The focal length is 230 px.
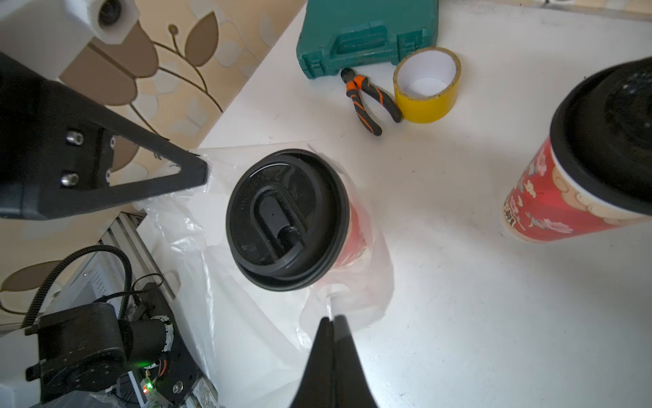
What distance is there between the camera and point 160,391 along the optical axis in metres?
0.340

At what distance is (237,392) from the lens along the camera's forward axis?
31.7cm

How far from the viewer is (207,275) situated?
0.396 metres

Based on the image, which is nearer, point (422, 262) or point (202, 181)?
point (202, 181)

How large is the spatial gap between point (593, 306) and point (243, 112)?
60.0 cm

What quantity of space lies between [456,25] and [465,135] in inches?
8.10

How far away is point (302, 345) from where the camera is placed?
309mm

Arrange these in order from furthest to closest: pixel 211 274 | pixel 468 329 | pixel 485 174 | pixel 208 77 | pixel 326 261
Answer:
pixel 208 77, pixel 211 274, pixel 485 174, pixel 468 329, pixel 326 261

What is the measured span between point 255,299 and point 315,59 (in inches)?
15.82

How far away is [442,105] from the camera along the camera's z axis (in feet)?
1.067

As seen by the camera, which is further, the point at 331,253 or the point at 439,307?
the point at 439,307

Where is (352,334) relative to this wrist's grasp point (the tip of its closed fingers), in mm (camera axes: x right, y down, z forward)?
(28, 110, 198)

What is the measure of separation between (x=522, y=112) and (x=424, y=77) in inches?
5.62

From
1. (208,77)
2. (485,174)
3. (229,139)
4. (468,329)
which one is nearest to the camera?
(468,329)

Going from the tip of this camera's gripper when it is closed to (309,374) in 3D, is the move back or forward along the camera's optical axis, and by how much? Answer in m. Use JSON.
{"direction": "back", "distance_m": 0.027}

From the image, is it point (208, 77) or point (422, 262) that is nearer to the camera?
point (422, 262)

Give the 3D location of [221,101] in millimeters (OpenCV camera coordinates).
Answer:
(-283, -239, 590)

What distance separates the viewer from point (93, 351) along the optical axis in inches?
10.57

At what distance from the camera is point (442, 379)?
0.826ft

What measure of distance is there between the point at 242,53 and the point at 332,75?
0.283 meters

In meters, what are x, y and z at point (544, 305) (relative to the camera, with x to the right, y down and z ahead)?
(0.229, 0.105, 0.244)

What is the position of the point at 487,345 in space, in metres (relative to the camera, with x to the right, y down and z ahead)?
(0.171, 0.148, 0.249)

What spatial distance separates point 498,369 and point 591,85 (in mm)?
254

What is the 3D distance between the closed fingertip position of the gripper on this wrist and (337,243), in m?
0.055

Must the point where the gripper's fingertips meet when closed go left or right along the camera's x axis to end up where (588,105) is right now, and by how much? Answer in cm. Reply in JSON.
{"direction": "right", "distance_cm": 14.8}

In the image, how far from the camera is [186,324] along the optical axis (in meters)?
0.378

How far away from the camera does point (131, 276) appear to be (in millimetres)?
430
